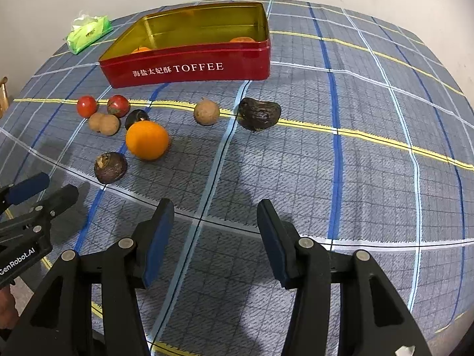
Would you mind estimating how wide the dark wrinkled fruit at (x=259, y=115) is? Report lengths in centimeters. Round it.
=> ~4 cm
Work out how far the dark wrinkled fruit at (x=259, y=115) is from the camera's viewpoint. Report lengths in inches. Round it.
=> ~7 in
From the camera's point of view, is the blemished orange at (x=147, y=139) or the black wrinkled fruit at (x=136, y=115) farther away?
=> The black wrinkled fruit
